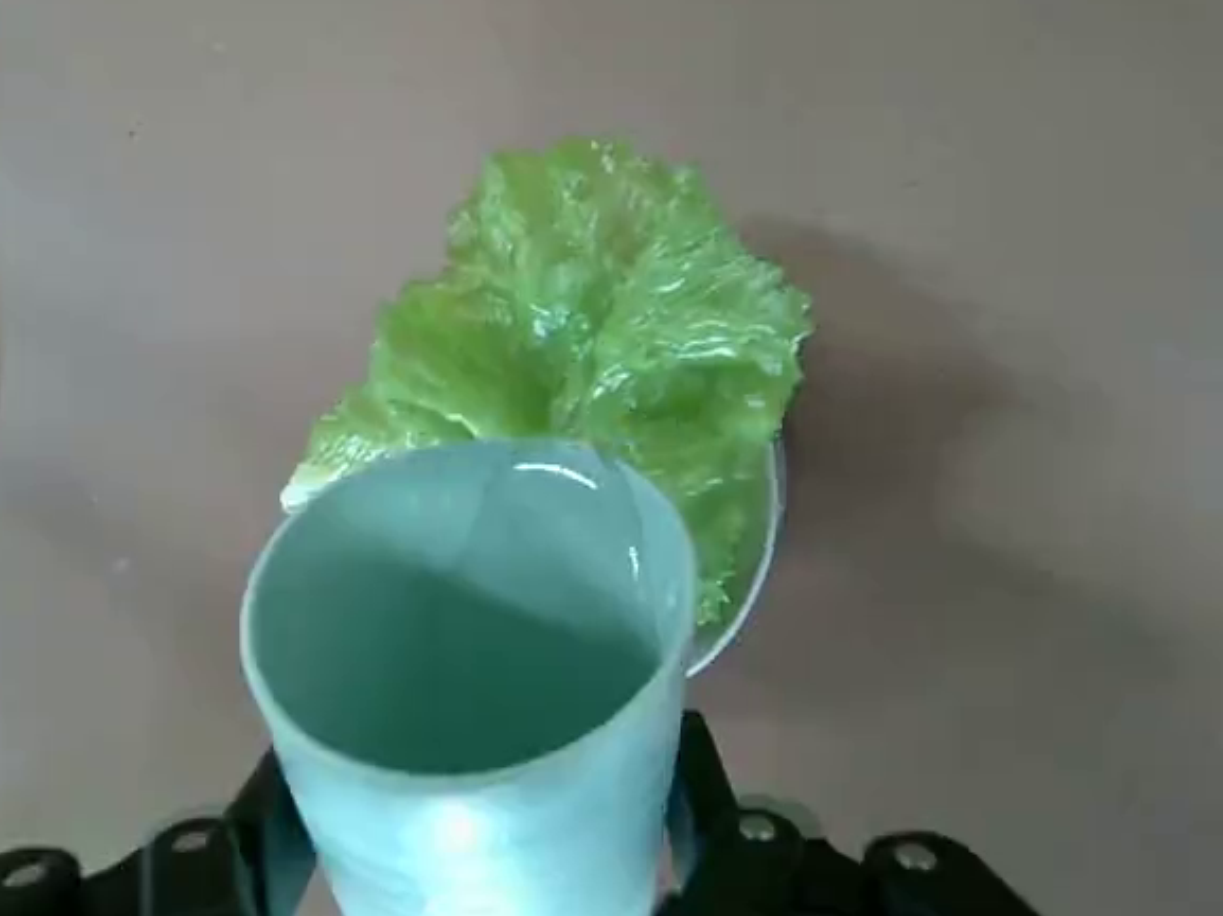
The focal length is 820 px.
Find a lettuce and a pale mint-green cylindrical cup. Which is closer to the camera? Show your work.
Lettuce: pixel (598, 308), depth: about 20.6 cm
Pale mint-green cylindrical cup: pixel (471, 615), depth: about 15.7 cm
Depths: 15.7 < 20.6
Answer: pale mint-green cylindrical cup
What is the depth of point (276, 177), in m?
0.355
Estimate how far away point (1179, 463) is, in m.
0.187
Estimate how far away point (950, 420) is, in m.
0.213
